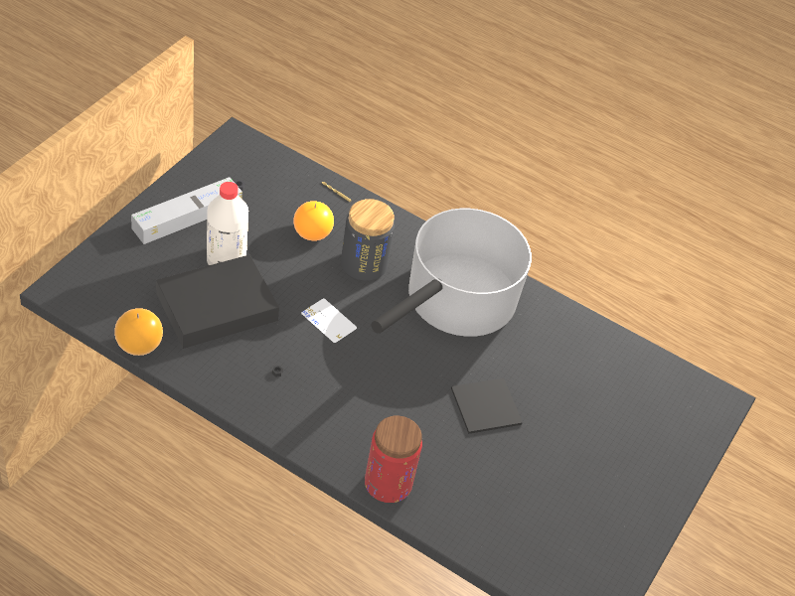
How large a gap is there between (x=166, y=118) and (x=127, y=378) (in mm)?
685

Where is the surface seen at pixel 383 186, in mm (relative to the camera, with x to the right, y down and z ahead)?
(-38, -296, 3444)

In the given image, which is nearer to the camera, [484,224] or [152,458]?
[484,224]

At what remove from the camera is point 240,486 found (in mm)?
2782

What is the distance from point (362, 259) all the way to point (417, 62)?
1.684 metres

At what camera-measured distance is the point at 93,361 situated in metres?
2.760

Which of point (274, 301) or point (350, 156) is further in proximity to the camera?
point (350, 156)

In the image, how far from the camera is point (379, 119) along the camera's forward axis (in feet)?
11.867

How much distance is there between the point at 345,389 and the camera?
2130mm

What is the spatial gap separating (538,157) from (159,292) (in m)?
1.657

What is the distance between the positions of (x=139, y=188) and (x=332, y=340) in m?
0.620

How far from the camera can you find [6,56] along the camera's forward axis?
3600mm

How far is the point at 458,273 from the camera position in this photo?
2.327 m

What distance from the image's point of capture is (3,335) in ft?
7.863

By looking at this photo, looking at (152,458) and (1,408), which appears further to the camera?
(152,458)

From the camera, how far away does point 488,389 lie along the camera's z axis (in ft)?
7.083

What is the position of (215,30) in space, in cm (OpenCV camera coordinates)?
(-53.2, -78.1, 378.7)
